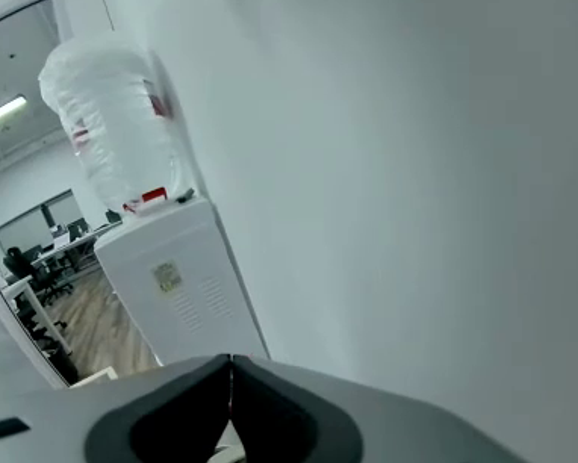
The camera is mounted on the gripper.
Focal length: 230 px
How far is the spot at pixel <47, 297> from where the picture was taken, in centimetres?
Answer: about 231.5 cm
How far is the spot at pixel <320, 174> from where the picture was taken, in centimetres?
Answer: about 19.7 cm
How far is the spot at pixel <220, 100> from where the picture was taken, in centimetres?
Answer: about 27.7 cm
